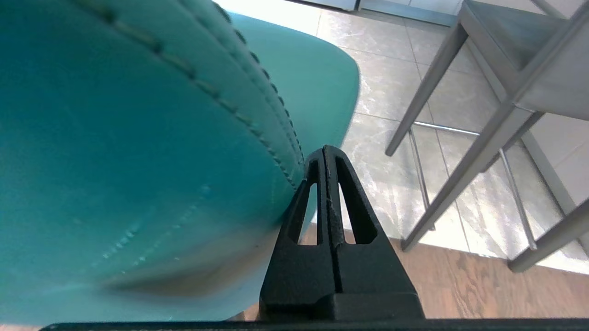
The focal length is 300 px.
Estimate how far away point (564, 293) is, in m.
0.935
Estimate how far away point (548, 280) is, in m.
0.955
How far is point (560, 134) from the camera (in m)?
1.169
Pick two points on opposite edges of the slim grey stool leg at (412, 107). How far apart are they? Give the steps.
Physical size ~ 51.2 cm
Edges: (385, 151), (462, 27)
Apparent size = sqrt((462 - 385)**2 + (151 - 27)**2) = 146 px
